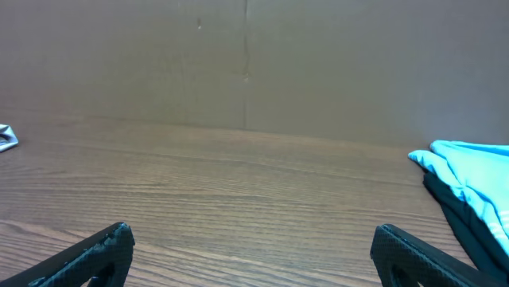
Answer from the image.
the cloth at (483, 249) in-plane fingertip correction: 289 millimetres right / 185 millimetres down
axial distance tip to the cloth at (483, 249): 167 millimetres
